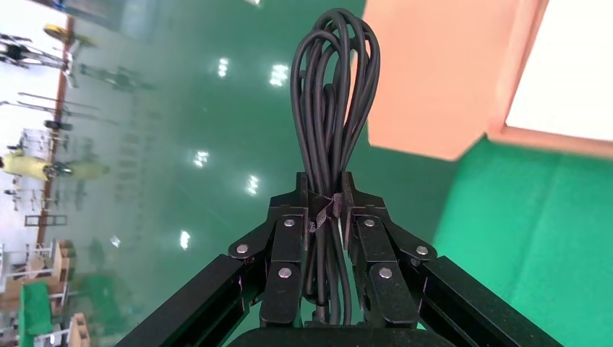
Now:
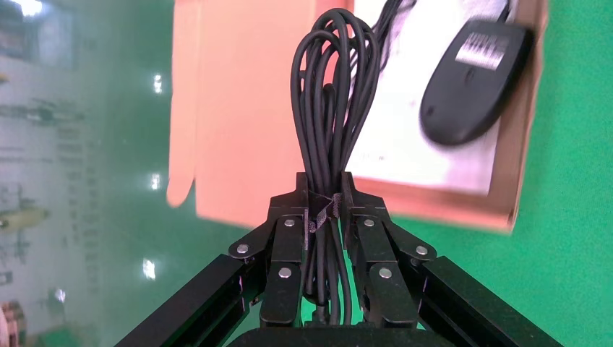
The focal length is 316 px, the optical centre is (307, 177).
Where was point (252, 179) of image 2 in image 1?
[422, 115]
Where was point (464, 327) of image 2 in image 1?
on the gripper
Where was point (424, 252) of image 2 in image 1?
on the gripper
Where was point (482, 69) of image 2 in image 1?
out of view
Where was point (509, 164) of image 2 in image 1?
out of view
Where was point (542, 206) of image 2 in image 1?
out of view
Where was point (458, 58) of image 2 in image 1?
out of view
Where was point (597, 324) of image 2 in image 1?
out of view
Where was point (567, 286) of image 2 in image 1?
out of view
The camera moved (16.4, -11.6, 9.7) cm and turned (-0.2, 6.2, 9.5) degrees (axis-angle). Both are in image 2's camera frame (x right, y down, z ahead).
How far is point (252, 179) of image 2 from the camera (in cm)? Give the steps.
Match in image 1: (422, 115)
Lens distortion: small
With the camera's turn undone = (422, 115) rotated by (0.2, -6.2, -9.5) degrees = (373, 101)
Disparity in x = 373 - 252 = 121 px
Pixels from centre = 373 - 307 = 66 px
Depth = (focal length * move right - pixels from centre * move ahead) / disparity = (316 * 16.4 - 66 * 9.7) / 121 = (5182.4 - 640.2) / 121 = 4542.2 / 121 = 37.5 cm
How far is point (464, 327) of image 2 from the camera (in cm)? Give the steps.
Match in image 1: it moves with the camera, so can't triangulate
Depth by eye ~ 8.9 cm
